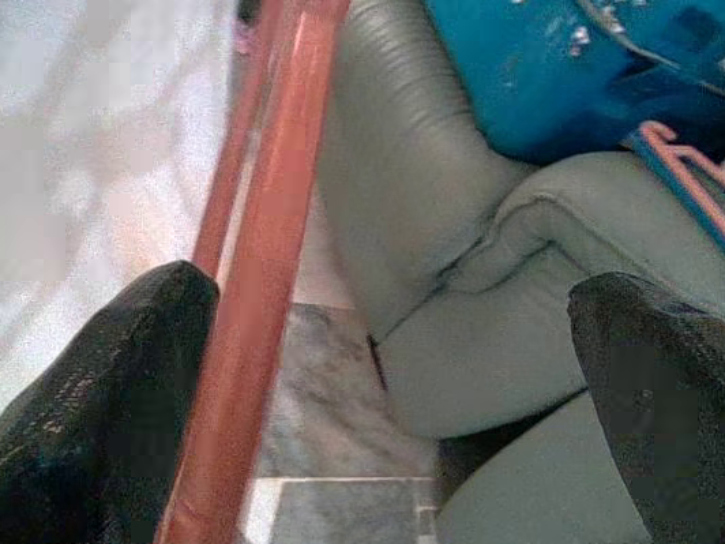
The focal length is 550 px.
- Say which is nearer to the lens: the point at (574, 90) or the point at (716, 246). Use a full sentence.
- From the camera's viewpoint, the closer of the point at (574, 90) and the point at (716, 246) is the point at (716, 246).
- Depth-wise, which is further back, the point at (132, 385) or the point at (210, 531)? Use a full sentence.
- Of the point at (132, 385) and the point at (210, 531), the one with the larger depth is the point at (210, 531).
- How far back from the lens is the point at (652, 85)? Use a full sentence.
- In this image, the depth of the point at (652, 85) is roughly 56 centimetres.
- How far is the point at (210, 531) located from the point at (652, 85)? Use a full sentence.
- The point at (652, 85) lies at a distance from the point at (210, 531) of about 61 centimetres.
